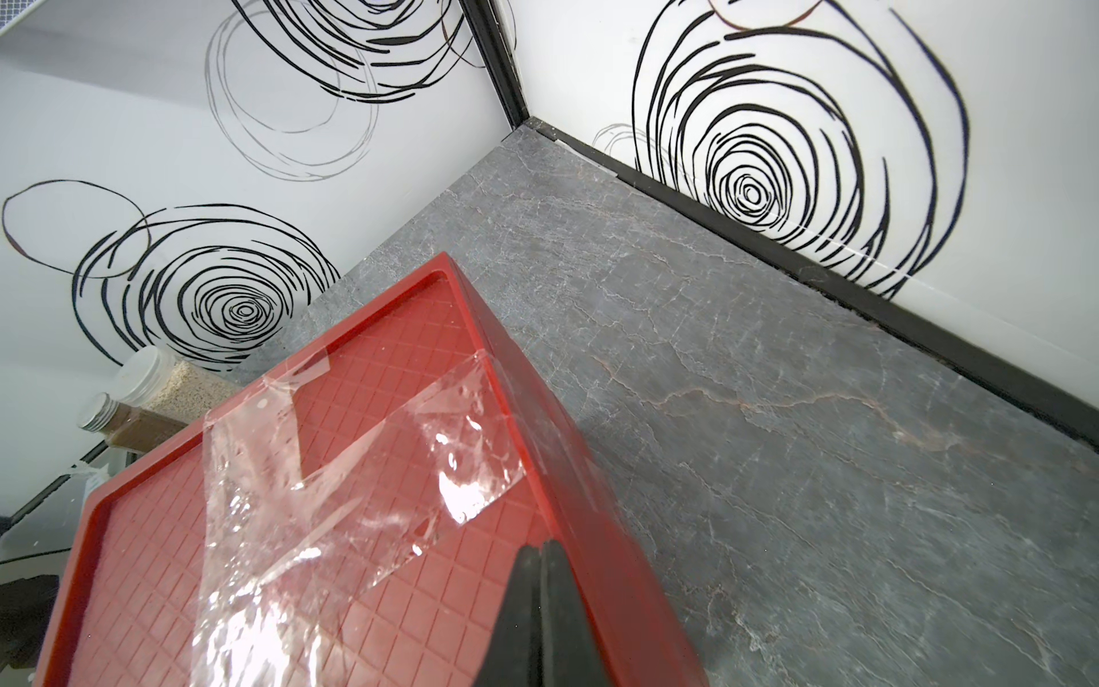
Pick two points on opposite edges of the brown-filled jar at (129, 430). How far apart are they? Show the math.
Actual span ≈ 4.8 cm
Edge pixels: (123, 447), (138, 407)
Span in pixels = sqrt((138 - 123)^2 + (447 - 407)^2) = 43 px
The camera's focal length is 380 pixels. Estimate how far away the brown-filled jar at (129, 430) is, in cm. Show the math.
Depth = focal length * actual span / span in pixels = 380 * 4.8 / 43 = 42.4 cm
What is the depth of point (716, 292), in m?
0.37
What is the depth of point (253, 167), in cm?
52.3
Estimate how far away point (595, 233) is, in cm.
45.4
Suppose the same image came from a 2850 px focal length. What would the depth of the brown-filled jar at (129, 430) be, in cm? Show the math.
Depth = focal length * actual span / span in pixels = 2850 * 4.8 / 43 = 318.1 cm
